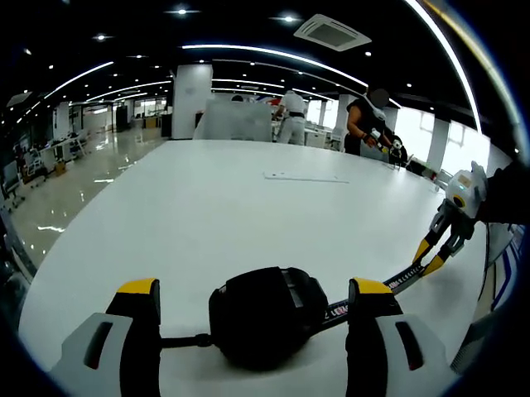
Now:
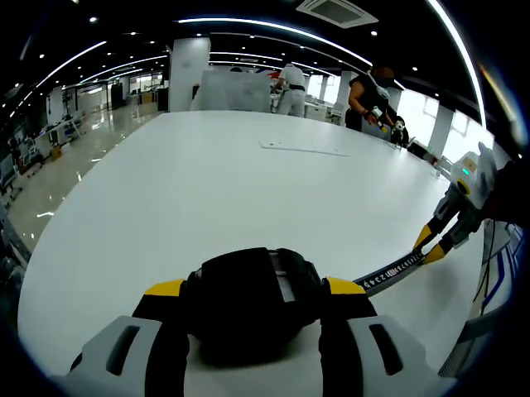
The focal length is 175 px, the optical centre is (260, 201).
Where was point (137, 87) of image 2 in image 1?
[142, 111]
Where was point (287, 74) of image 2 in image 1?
[287, 101]
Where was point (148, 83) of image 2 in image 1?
[152, 107]
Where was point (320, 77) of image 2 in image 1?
[319, 102]
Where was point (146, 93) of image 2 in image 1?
[150, 117]
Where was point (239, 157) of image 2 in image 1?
[245, 188]
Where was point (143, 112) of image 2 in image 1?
[147, 137]
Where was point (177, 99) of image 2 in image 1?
[180, 126]
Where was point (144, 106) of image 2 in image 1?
[148, 130]
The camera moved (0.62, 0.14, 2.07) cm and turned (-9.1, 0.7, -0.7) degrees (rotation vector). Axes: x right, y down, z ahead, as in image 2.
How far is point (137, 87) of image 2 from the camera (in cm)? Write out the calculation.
In image 1: (142, 111)
Lens distortion: too large to triangulate
Estimated depth ≈ 365.3 cm
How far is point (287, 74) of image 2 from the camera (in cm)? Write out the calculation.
In image 1: (287, 101)
Lens distortion: too large to triangulate
Estimated depth ≈ 223.5 cm
